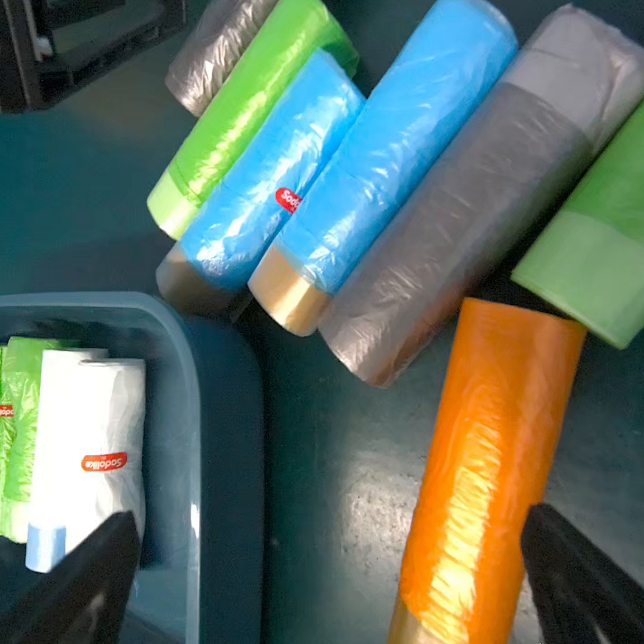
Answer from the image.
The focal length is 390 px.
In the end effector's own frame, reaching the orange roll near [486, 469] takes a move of 59 millimetres to the right, 22 millimetres down and 44 millimetres forward.
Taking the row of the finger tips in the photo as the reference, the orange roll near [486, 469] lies above it.
